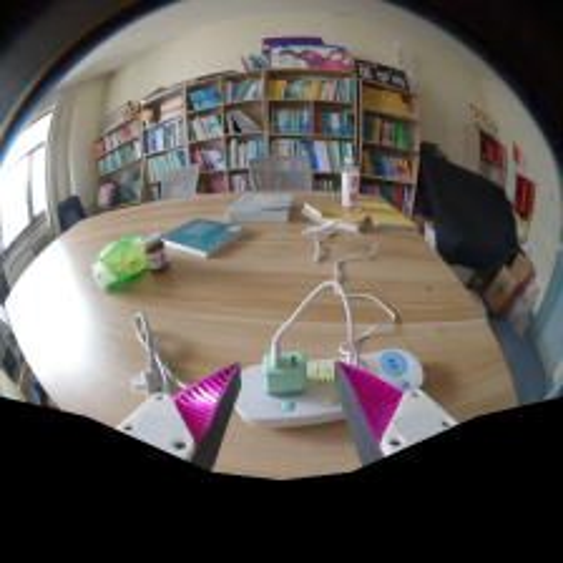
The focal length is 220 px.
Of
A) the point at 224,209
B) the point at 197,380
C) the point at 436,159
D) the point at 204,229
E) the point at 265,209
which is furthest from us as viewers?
the point at 436,159

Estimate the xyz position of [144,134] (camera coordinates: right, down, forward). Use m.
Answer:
(-1.543, -1.644, 1.646)

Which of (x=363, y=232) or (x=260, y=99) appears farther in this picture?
(x=260, y=99)

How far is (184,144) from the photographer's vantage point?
170.8 centimetres

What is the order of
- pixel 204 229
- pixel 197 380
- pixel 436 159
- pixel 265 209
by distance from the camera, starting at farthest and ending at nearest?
pixel 436 159 > pixel 265 209 > pixel 204 229 > pixel 197 380

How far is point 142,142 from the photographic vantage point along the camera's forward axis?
1658mm

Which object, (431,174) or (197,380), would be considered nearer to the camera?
(197,380)

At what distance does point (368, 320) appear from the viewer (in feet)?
1.11

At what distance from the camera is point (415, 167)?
5.183 feet

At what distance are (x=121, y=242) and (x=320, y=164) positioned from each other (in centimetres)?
176.1

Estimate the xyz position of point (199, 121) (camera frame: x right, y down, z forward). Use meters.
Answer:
(-0.801, -1.551, 1.600)

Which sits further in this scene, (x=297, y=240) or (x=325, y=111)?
(x=325, y=111)

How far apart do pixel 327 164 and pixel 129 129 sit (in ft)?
7.81

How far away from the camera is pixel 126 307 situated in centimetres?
37.2

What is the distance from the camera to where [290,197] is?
0.79 meters

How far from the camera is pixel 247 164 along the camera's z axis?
1.81 meters

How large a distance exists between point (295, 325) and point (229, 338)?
10.2cm

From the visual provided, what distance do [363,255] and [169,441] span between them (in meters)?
0.53

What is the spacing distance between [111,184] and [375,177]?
9.844 ft

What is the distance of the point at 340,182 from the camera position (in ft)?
6.04

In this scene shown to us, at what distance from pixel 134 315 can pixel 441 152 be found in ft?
8.47

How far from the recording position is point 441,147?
4.720ft

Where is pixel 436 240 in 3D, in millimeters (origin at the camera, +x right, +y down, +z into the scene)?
(1277, -340, 1470)
